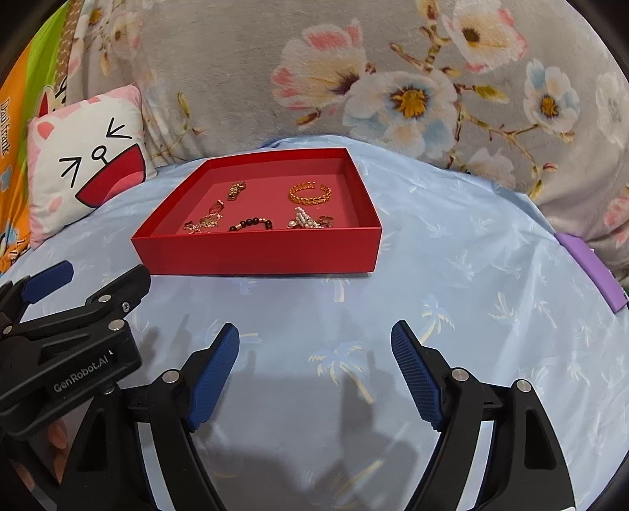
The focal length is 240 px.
(1) Compared with point (x=119, y=351), is point (x=116, y=225) farther from the camera?
A: No
B: Yes
Solution: B
(2) Point (x=388, y=403) or point (x=381, y=88): which one is nearer the camera?
A: point (x=388, y=403)
B: point (x=381, y=88)
Solution: A
(3) Find the distance between point (x=276, y=168) and point (x=355, y=193).
A: 267 mm
B: 162 mm
Solution: B
(4) In terms of depth, which comes first from the camera: point (x=143, y=206) or point (x=355, y=193)?
A: point (x=143, y=206)
B: point (x=355, y=193)
Solution: B
(5) the depth at point (x=276, y=168)?
A: 196 mm
B: 275 mm
C: 385 mm
Solution: C
(6) Could you tell me how far apart point (x=143, y=206) and point (x=381, y=88) really are?
A: 284 mm
B: 477 mm
C: 801 mm
Solution: B
